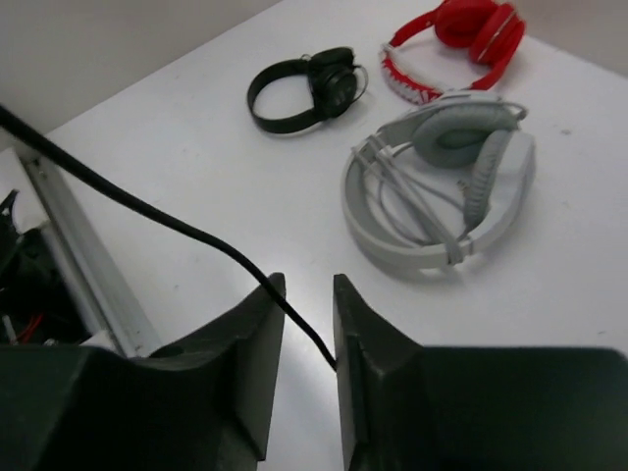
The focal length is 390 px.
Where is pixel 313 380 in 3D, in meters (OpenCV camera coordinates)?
(-0.009, 0.145, 0.378)

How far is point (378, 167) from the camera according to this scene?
48.9 cm

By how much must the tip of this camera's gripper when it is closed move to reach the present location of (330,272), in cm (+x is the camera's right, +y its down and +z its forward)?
(1.4, 2.6, 28.7)

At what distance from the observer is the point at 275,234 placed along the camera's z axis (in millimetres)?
471

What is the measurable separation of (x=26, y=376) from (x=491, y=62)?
0.643 m

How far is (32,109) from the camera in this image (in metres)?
0.587

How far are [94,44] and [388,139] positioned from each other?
18.82 inches

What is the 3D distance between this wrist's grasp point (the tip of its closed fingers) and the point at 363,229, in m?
0.266

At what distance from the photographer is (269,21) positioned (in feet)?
2.353

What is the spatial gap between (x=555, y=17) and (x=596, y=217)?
1.072ft

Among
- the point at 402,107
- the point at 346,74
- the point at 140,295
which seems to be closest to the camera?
the point at 140,295

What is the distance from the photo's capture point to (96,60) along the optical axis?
60.1 cm

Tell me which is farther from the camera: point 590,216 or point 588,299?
point 590,216

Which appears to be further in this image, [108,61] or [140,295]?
[108,61]

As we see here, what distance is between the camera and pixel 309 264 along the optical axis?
44.4 centimetres

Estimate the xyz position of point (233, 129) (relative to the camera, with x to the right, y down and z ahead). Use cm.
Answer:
(-13.4, -15.5, 57.6)

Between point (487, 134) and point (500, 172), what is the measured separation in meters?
0.076

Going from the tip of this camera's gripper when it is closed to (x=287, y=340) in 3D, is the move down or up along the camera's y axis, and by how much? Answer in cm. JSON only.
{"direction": "down", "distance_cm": 9.3}

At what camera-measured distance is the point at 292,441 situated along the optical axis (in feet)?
1.155

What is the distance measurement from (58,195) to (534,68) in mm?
729

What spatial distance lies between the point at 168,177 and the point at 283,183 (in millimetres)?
168

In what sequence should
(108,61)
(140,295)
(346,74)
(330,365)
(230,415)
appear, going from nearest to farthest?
(230,415)
(330,365)
(140,295)
(346,74)
(108,61)

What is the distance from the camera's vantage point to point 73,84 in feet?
1.974

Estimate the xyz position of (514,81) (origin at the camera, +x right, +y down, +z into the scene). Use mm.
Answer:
(281, -221, 558)

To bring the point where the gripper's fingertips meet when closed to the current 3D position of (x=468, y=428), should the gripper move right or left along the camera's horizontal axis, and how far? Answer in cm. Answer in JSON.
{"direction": "right", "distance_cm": 1.7}

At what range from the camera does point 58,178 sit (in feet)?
1.896

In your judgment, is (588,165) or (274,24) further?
(274,24)
